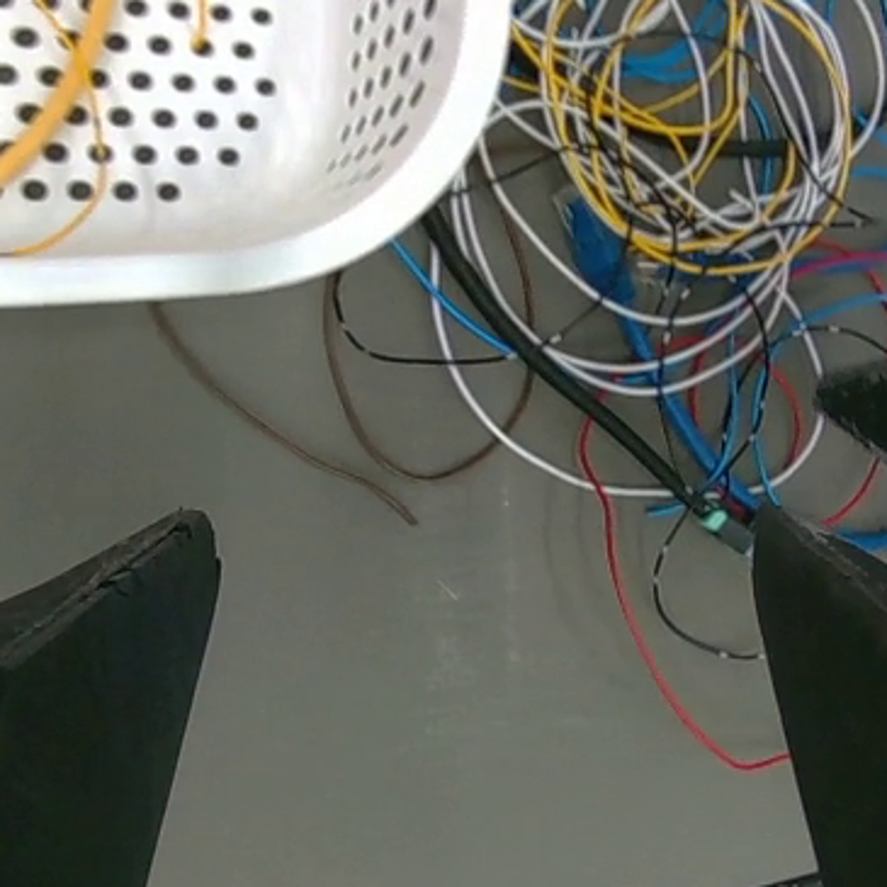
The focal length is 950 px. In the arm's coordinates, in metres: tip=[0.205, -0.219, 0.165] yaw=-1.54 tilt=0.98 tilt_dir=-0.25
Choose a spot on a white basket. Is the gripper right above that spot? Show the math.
White basket: pixel (280, 151)
Spot straight below the gripper: (298, 499)
Gap right in the image ~ -0.008 m
Gap up in the image ~ 0.104 m
Image right, in the arm's axes = (cos(yaw), sin(yaw)) = (cos(-1.54), sin(-1.54)) = (0.031, -1.000)
Image up, in the arm's axes = (-sin(yaw), cos(yaw)) = (1.000, 0.031)
Move = gap right * image right + gap up * image up = -0.008 * (0.031, -1.000) + 0.104 * (1.000, 0.031) = (0.104, 0.011) m
Goal = tip + move = (0.205, -0.219) + (0.104, 0.011) = (0.309, -0.208) m
Length of the move = sqrt(0.104**2 + 0.011**2) = 0.105 m
Lined up (within 0.02 m)? 0.105 >= 0.02, so no
